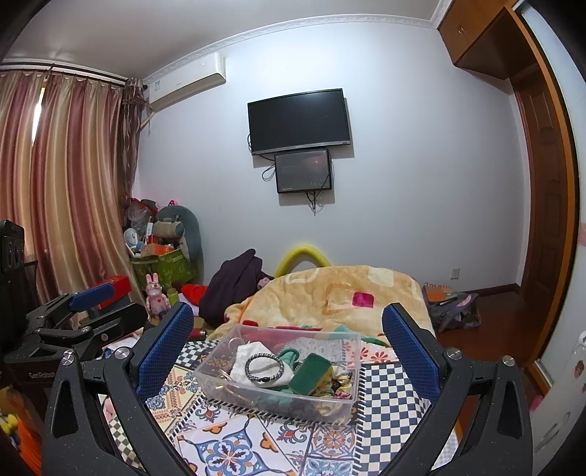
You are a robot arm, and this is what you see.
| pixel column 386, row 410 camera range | 0.26 m. |
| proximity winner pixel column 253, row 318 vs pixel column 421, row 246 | Pixel column 253, row 318. |
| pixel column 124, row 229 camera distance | 1.78 m. |
